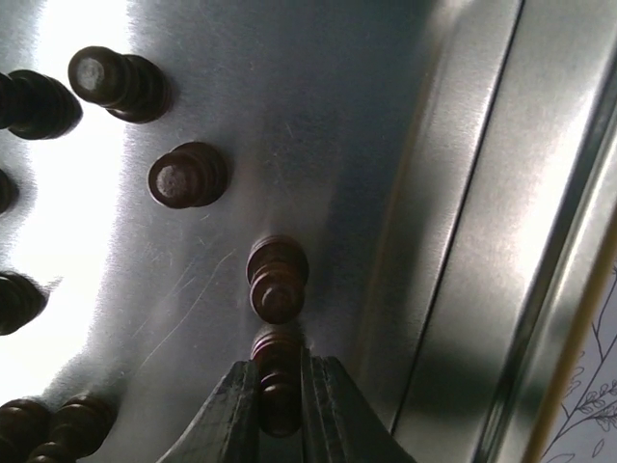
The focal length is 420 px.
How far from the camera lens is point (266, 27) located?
0.098m

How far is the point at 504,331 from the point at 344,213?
5.6 cm

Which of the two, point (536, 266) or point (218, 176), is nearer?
point (218, 176)

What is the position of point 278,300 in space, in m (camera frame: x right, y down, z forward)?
(-0.006, 0.014, 0.085)

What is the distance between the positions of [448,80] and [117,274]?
0.098 metres

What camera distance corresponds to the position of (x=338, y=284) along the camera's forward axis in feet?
0.368

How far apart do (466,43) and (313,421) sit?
0.092m

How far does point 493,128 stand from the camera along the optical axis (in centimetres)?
10.7

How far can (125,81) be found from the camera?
0.257 feet

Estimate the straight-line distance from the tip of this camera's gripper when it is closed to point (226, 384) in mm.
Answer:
22

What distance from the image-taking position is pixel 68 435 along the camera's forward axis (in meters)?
0.101

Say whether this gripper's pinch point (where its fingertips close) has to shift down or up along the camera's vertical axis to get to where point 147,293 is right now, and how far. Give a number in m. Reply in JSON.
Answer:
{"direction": "up", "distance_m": 0.018}

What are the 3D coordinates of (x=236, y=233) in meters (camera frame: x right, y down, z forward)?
(-0.019, 0.001, 0.107)

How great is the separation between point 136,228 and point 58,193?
2.2cm

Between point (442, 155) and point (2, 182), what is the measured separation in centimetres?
11.1

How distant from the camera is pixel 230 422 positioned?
63mm

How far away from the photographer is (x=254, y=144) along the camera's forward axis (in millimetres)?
103

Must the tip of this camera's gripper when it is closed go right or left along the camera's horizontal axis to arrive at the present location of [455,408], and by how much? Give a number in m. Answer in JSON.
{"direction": "right", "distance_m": 0.047}

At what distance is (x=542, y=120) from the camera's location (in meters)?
0.105

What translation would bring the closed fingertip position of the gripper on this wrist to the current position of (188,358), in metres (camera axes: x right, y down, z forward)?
(-0.029, 0.001, 0.018)

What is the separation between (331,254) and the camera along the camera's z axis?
0.110 m

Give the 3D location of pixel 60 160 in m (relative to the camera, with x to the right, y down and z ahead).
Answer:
(-0.063, -0.018, 0.100)
